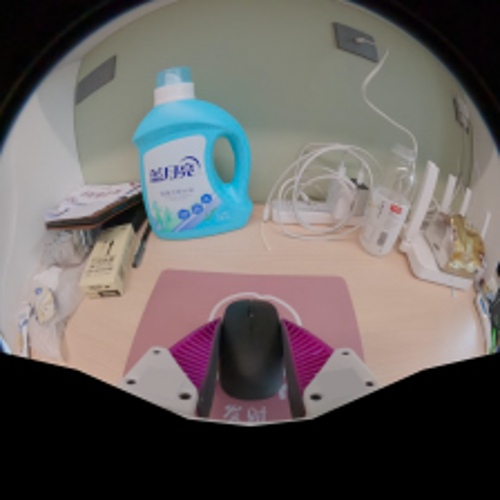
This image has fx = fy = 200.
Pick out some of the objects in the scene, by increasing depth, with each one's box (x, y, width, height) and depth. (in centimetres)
1. beige box: [80, 223, 56, 76], 21.8 cm
2. clear plastic bottle: [359, 145, 56, 112], 22.5 cm
3. pink mouse pad: [123, 270, 241, 152], 22.6 cm
4. blue detergent bottle: [132, 67, 120, 172], 26.7 cm
5. white power strip: [272, 201, 92, 24], 33.3 cm
6. white cable: [263, 143, 116, 98], 35.4 cm

